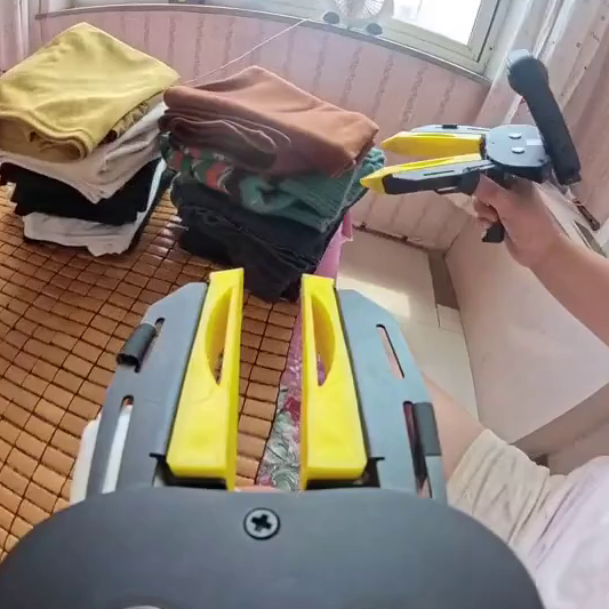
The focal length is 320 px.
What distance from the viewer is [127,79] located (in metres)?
0.40

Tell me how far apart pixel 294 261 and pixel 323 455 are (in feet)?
1.20

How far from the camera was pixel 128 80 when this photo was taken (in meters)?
0.40

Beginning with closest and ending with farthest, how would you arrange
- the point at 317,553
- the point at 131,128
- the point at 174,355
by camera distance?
the point at 317,553, the point at 174,355, the point at 131,128

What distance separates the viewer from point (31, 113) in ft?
0.86

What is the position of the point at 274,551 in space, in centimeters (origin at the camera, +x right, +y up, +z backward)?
(-0.4, -4.2, -4.5)

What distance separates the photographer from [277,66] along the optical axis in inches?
46.96

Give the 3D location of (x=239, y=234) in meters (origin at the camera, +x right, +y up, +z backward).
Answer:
(-0.091, 0.098, -0.439)

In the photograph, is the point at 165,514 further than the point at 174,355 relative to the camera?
No

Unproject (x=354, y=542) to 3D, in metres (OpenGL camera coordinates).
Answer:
(0.009, -0.041, -0.048)

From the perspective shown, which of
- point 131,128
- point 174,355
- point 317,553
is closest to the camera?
point 317,553

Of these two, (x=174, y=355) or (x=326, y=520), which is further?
(x=174, y=355)

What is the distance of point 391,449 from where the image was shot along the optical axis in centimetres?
6.9

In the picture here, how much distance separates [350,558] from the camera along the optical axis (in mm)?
45

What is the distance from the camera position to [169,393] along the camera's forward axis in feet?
0.24

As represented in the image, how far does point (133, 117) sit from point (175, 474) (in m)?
0.47

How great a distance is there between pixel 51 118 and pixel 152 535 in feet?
1.53

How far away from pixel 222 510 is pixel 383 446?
0.04 metres

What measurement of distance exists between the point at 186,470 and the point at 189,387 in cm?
2.1

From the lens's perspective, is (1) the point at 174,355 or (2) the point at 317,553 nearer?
(2) the point at 317,553

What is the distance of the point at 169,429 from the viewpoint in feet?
0.22

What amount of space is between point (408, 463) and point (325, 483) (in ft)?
0.06

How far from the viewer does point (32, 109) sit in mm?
263
